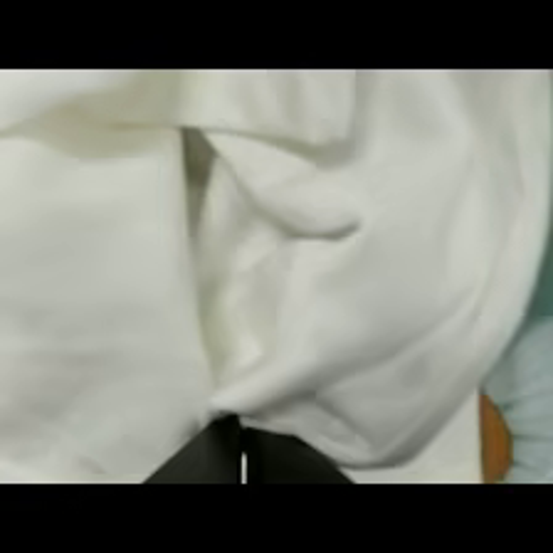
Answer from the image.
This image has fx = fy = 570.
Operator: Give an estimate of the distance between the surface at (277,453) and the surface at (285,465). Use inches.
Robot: 0.3 inches
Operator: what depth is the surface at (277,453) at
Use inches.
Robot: 5.9 inches
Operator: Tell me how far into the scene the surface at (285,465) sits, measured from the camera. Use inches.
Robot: 5.6 inches
